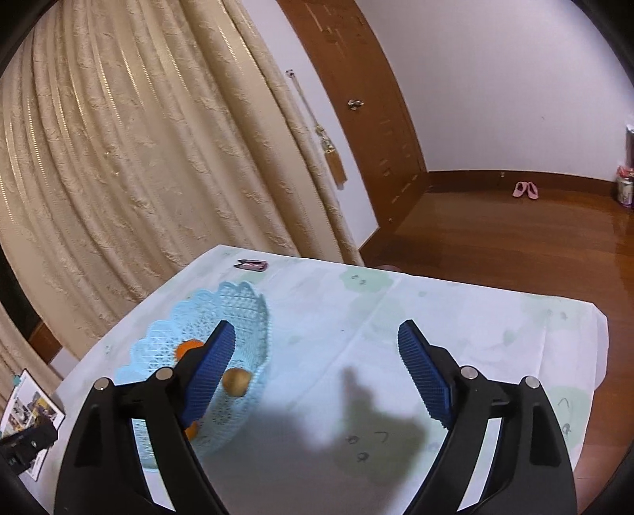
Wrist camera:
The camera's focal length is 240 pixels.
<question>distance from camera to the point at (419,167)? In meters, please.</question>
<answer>about 1.919 meters</answer>
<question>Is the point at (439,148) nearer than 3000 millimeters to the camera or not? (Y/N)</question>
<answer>Y</answer>
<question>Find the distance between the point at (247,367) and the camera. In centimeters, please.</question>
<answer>about 21.0 centimeters</answer>
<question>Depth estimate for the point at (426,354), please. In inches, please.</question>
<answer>about 3.2 inches</answer>
